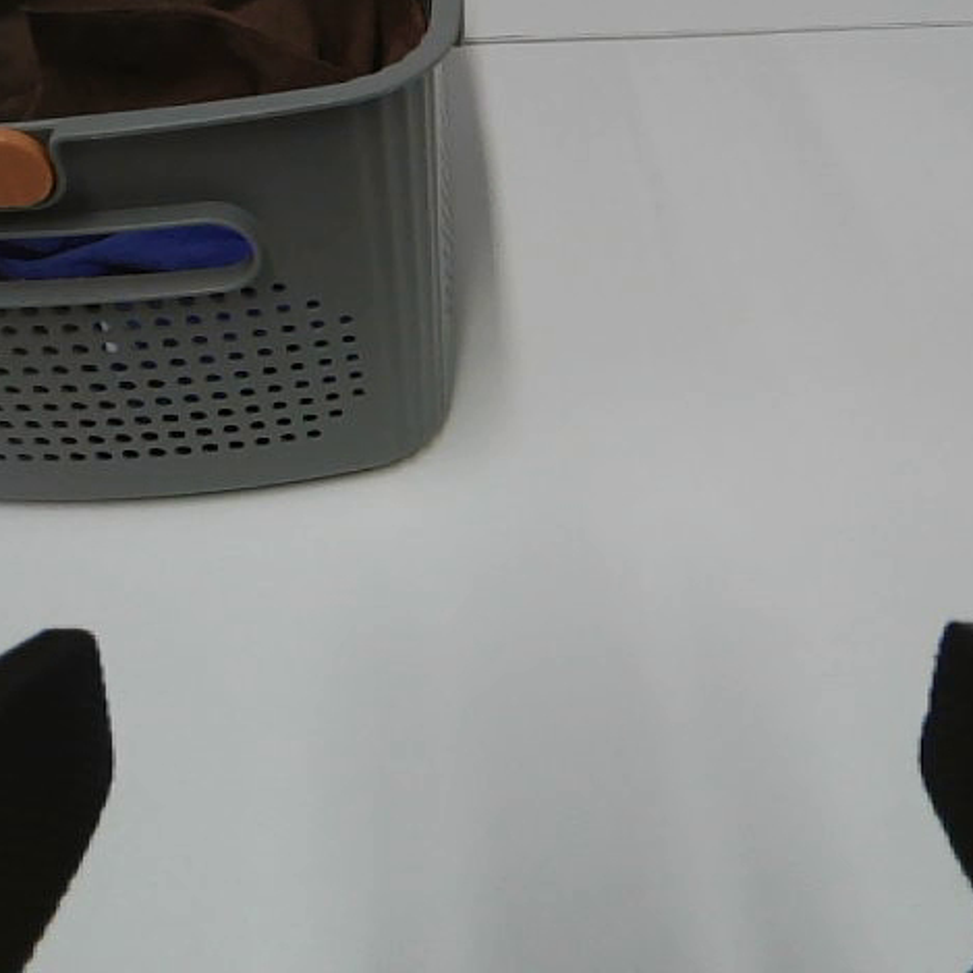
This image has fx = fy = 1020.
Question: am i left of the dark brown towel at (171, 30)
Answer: No

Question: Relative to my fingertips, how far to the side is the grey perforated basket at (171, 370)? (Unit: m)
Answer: left 0.123

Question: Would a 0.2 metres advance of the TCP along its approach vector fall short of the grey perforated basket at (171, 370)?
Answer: Yes

